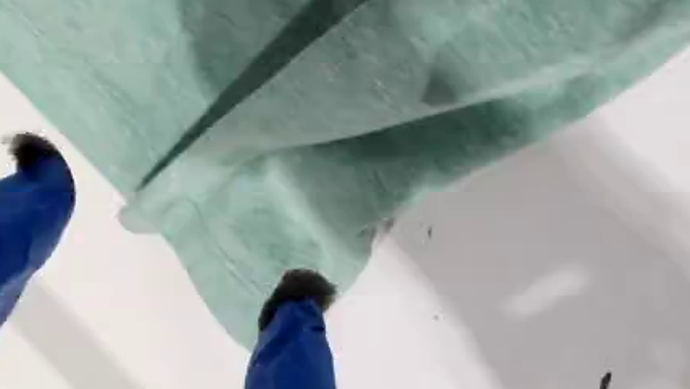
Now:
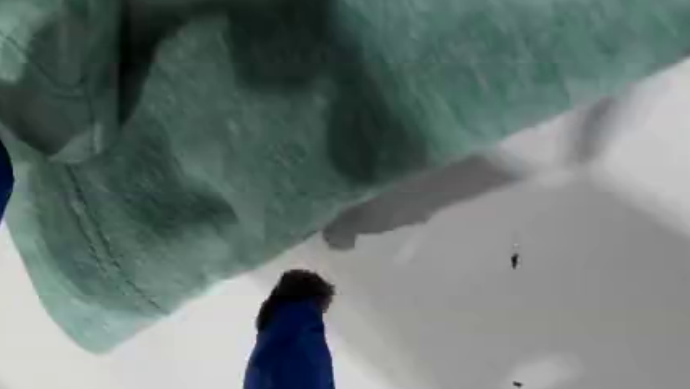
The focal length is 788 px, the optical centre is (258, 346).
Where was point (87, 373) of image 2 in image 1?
[150, 310]
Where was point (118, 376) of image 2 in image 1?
[172, 312]
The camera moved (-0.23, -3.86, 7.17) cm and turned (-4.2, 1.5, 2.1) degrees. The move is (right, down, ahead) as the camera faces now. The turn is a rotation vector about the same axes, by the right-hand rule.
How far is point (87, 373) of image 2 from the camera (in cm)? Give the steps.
In image 1: (150, 310)
Lens distortion: small
Corrected for the turn = (150, 310) rotated by (4.2, -1.5, -2.1) degrees = (126, 256)
Parallax in y = 256 - 373 = -117 px
Pixels from centre = 256 - 346 = -90 px
Depth = (focal length · move down - pixels from centre · move ahead) / parallax = (788 · (-3.86) - (-90) · 7.17) / (-117) = (-3041.68 - (-645.3)) / (-117) = -2396.38 / (-117) = 20.5 cm
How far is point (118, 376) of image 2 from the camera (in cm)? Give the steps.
In image 1: (172, 312)
Lens distortion: small
Corrected for the turn = (172, 312) rotated by (4.2, -1.5, -2.1) degrees = (148, 257)
Parallax in y = 257 - 376 = -119 px
Pixels from centre = 257 - 346 = -89 px
Depth = (focal length · move down - pixels from centre · move ahead) / parallax = (788 · (-3.86) - (-89) · 7.17) / (-119) = (-3041.68 - (-638.13)) / (-119) = -2403.55 / (-119) = 20.2 cm
